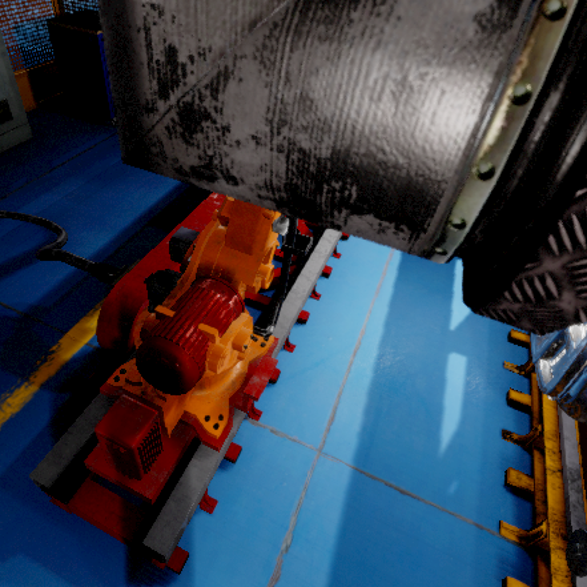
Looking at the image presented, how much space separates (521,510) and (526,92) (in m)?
3.03

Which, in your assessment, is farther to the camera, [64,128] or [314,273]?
[64,128]

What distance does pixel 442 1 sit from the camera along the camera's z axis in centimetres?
45

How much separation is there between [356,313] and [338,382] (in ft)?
2.48

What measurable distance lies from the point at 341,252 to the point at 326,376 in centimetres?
153

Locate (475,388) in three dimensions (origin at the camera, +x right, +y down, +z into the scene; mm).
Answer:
(1363, 709, 3410)

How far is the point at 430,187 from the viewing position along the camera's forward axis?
0.53 metres

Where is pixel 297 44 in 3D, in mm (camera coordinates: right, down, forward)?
(3, -288, 485)

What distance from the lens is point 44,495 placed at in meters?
2.40

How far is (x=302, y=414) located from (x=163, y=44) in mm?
2770

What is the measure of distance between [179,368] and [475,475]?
7.16ft

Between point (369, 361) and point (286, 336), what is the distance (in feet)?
2.46

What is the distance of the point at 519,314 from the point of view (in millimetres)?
586

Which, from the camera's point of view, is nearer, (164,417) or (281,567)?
(164,417)

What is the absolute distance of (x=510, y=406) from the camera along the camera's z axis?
3.34m

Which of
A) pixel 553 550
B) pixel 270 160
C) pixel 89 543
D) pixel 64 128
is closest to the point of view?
pixel 270 160

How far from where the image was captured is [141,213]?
4.41 m

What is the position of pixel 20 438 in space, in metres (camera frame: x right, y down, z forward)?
(-1.75, 0.92, 2.60)

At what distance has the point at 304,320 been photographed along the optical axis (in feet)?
11.7

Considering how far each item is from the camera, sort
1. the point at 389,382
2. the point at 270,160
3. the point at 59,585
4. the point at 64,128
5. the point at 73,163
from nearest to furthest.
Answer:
the point at 270,160, the point at 59,585, the point at 389,382, the point at 73,163, the point at 64,128

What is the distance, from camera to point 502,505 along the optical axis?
2.80m

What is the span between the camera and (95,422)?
2.36 meters

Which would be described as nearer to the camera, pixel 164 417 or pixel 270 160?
pixel 270 160
